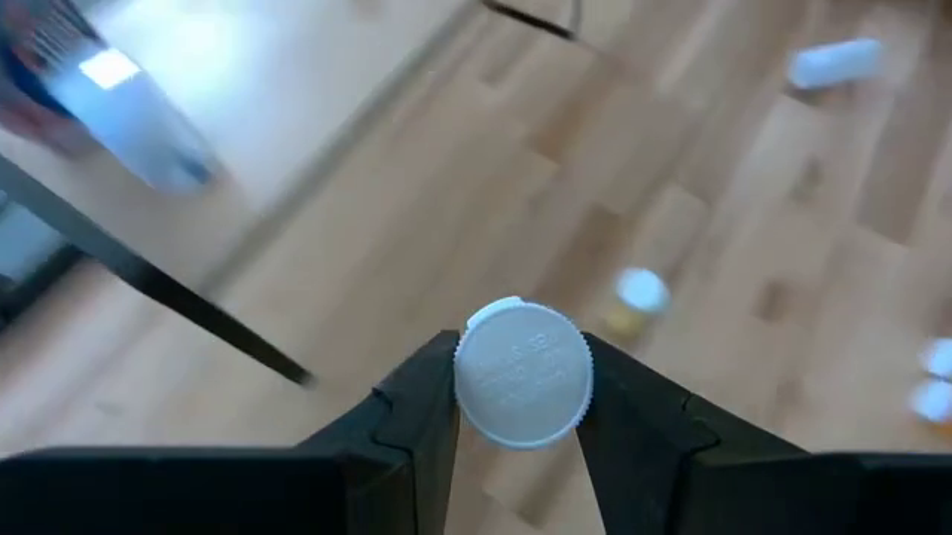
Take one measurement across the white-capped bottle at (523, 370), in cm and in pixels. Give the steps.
Actual span: about 2.7 cm
Endpoints: (523, 300), (523, 449)
Apparent span = 449 - 300 = 149 px
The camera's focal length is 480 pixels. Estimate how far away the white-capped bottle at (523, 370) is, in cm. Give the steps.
Distance from the camera = focal length * actual span / apparent span = 480 * 2.7 / 149 = 8.7 cm
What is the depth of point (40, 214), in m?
0.194
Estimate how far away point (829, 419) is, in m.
0.321
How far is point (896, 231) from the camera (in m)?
0.376
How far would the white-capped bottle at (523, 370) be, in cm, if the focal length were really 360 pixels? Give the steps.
Distance from the camera = focal length * actual span / apparent span = 360 * 2.7 / 149 = 6.5 cm
